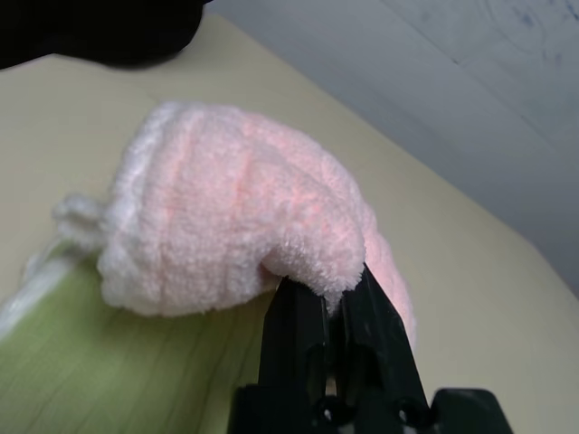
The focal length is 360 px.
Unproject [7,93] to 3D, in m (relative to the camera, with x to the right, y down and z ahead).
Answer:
(-0.246, -0.112, 0.307)

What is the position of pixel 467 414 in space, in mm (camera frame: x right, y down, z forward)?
(30, 33, 60)

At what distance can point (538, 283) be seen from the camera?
0.880m

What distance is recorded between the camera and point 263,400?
6.1cm

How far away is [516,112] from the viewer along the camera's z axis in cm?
103.3

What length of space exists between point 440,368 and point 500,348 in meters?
0.179

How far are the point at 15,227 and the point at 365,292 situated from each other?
0.598 ft

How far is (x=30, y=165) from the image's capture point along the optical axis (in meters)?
0.262

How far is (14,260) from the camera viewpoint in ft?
0.535

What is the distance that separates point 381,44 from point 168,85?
2.232 feet

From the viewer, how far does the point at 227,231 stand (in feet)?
0.293

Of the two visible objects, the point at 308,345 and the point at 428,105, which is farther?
the point at 428,105

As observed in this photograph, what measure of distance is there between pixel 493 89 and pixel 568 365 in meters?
0.753

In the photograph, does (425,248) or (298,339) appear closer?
(298,339)

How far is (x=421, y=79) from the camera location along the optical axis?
1.002 meters

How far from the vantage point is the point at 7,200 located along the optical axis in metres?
0.195

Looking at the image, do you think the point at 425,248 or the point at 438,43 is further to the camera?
the point at 438,43

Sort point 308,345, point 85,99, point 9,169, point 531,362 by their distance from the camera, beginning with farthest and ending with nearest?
point 531,362 > point 85,99 > point 9,169 > point 308,345

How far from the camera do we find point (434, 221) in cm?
75.0

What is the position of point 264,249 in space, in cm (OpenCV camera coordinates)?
(-0.6, 0.7, 9.0)

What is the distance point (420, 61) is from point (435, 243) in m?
0.589

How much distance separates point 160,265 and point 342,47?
1015mm

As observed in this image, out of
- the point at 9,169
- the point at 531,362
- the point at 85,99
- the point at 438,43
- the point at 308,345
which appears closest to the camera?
the point at 308,345
